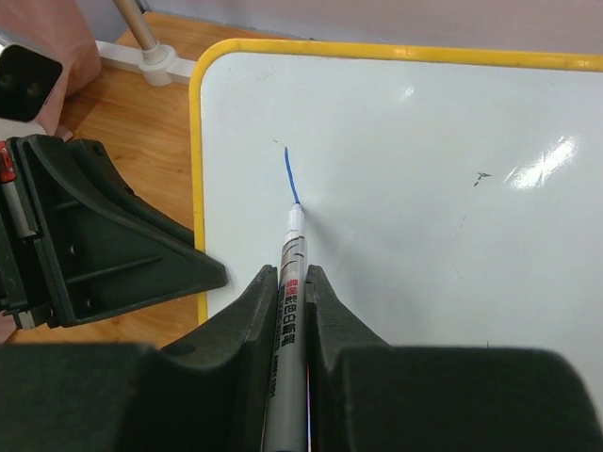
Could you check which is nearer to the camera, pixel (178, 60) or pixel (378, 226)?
Closer: pixel (378, 226)
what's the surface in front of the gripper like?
It's a glossy white board with a yellow edge and a rounded corner.
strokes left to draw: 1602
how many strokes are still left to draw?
There are 1602 strokes left to draw.
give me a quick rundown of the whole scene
Black gripper fingers hold a white marker with its tip at a short blue line on a glossy white board. The board has a yellow border, and there's a brown wood-look floor past its edge. Another black mechanical part shows at the left.
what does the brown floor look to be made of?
wood or wood-look flooring
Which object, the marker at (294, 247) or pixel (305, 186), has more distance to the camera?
Pixel (305, 186) is further.
